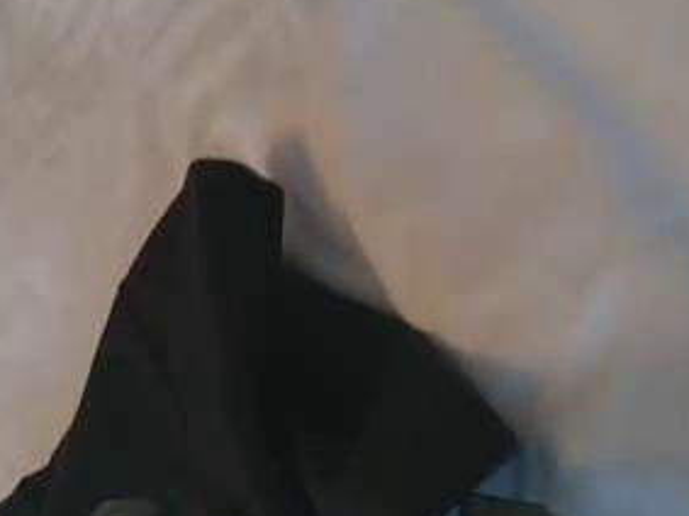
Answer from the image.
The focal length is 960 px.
Prompt: 30 inches — is the dark sleeve at pixel (264,395) closer than that to the camera? (yes/no)
Response: Yes

Prompt: Could you check which is nearer to the camera, the spot at (305,161) or the spot at (451,412)?
Response: The spot at (451,412)

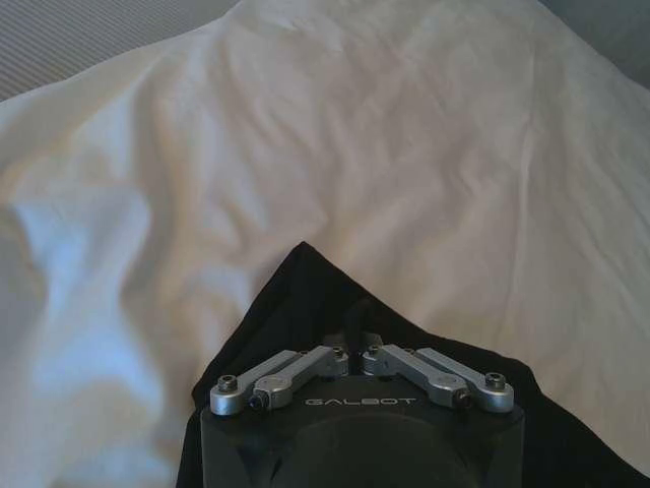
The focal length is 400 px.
Prompt: 19 inches — is the clothes at pixel (295,305) closer than that to the camera? (yes/no)
Response: Yes

Prompt: Could you check which is nearer to the camera, the spot at (501,100) or the spot at (495,46)?
Response: The spot at (501,100)

